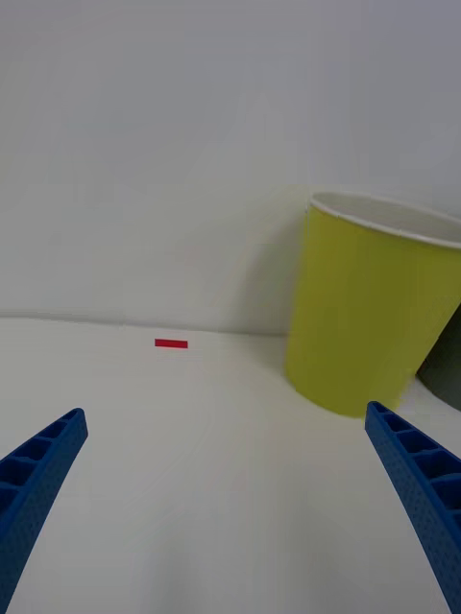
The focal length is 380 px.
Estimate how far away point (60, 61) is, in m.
0.39
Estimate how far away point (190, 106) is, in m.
0.43
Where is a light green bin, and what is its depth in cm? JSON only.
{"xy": [370, 317], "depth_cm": 38.7}
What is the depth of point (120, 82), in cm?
40.7
